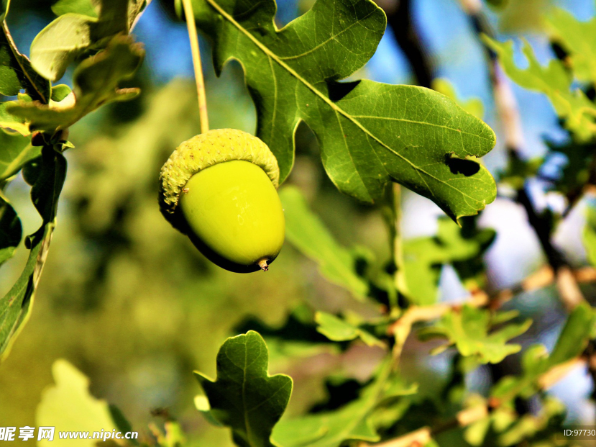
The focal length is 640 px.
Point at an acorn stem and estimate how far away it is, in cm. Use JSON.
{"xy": [193, 41], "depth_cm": 12.0}
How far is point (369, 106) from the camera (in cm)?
12.5
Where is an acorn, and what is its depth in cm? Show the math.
Pixel: (226, 198)
Opposite edges: (195, 136), (264, 270)
Apparent size = sqrt((264 - 195)^2 + (270 - 136)^2) = 151 px
Real size ≈ 2.9 cm
Depth = focal length * real size / apparent size = 640 * 2.9 / 151 = 12.3 cm
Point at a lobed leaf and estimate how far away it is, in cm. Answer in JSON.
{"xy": [339, 109], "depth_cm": 12.7}
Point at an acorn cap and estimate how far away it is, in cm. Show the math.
Pixel: (208, 157)
Opposite edges: (160, 185), (262, 141)
Apparent size = sqrt((262 - 160)^2 + (185 - 141)^2) = 111 px
Real size ≈ 2.2 cm
Depth = focal length * real size / apparent size = 640 * 2.2 / 111 = 12.7 cm
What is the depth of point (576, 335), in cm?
16.3
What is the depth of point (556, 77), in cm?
17.1
